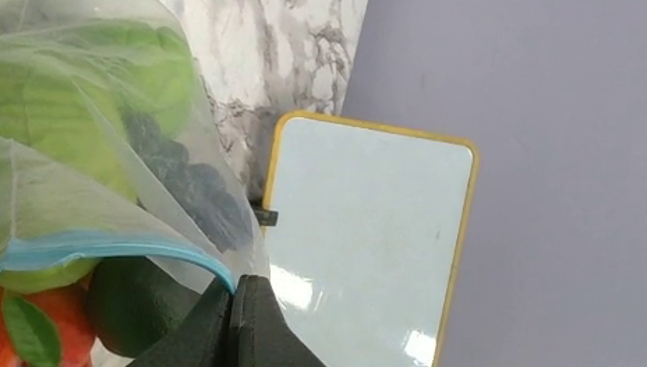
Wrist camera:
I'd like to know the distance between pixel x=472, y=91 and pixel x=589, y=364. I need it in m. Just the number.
0.322
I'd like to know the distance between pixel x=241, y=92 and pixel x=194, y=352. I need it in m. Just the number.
0.428
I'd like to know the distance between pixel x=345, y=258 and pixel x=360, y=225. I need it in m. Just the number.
0.034
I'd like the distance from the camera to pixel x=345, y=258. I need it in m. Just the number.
0.564
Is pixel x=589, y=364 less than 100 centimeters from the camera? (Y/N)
Y
